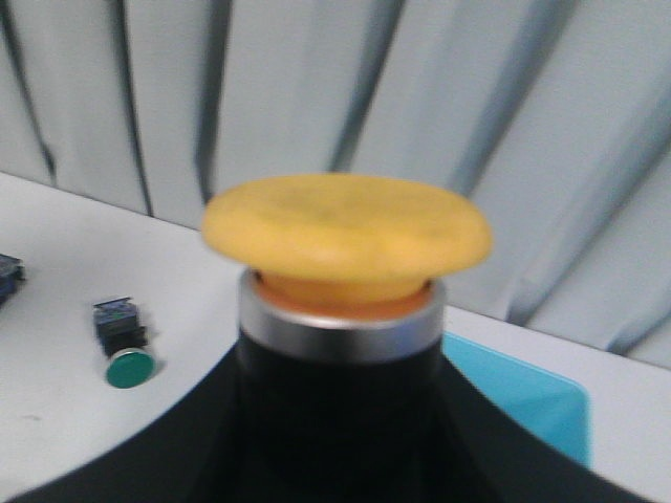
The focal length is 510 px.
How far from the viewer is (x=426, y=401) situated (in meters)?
0.08

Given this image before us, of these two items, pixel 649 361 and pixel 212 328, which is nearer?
pixel 212 328

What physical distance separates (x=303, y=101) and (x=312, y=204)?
1.194ft

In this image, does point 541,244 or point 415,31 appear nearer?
point 415,31

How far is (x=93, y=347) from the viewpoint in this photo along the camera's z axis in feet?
1.54

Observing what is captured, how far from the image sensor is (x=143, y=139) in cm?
51.1

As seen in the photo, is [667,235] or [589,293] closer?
[667,235]

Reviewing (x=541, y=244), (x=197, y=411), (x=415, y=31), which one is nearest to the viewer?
(x=197, y=411)

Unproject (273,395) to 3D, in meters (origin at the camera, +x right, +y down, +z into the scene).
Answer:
(-0.009, 0.024, 0.081)

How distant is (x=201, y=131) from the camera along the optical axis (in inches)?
19.56

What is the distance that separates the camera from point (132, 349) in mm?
436

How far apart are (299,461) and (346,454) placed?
0.050 ft

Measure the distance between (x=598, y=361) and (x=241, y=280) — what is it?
0.58 meters

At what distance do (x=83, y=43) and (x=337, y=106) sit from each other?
0.753 feet

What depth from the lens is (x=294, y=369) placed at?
0.08 metres

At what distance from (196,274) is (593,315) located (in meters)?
0.41

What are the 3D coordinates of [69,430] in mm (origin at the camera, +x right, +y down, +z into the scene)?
(-206, 150, 410)

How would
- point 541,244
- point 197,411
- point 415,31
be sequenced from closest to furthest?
1. point 197,411
2. point 415,31
3. point 541,244

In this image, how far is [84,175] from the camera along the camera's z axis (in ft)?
1.92

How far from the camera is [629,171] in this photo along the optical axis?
439 millimetres

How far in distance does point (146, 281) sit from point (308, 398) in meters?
0.49

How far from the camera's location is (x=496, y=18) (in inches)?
14.71

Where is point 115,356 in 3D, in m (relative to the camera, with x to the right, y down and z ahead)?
(-0.179, 0.097, 0.430)
